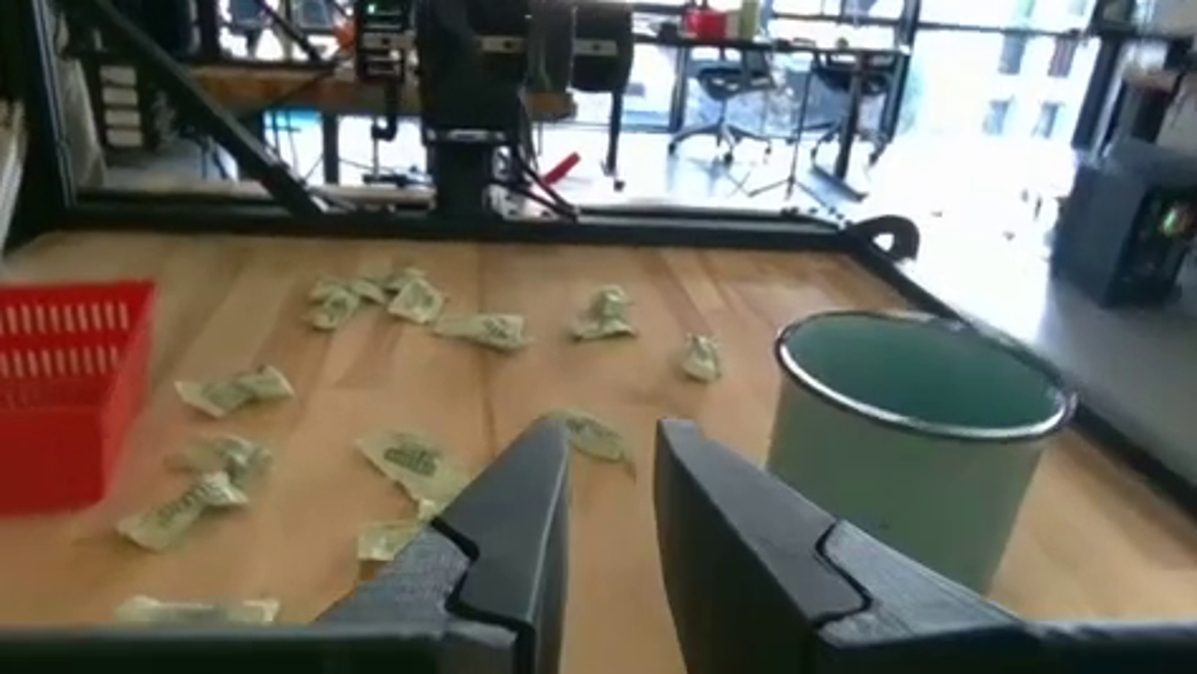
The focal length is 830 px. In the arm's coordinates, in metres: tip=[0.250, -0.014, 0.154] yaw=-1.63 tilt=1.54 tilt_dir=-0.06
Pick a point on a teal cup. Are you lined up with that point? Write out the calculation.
Teal cup: at (923, 480)
Spot straight below the gripper: below the picture
Gap right in the picture ≈ 0.122 m
Gap up in the picture ≈ 0.153 m
Picture right, in the arm's axes = (cos(yaw), sin(yaw)) = (cos(-1.63), sin(-1.63)) = (-0.059, -0.998)
Picture up, in the arm's axes = (-sin(yaw), cos(yaw)) = (0.998, -0.059)
Move = gap right × picture right + gap up × picture up = 0.122 × (-0.059, -0.998) + 0.153 × (0.998, -0.059) = (0.145, -0.131) m
New position = tip + move = (0.250, -0.014) + (0.145, -0.131) = (0.395, -0.145) m
Length of the move = √(0.145² + (-0.131)²) = 0.195 m
Lined up (within 0.02 m)? 0.195 ≥ 0.02, so no
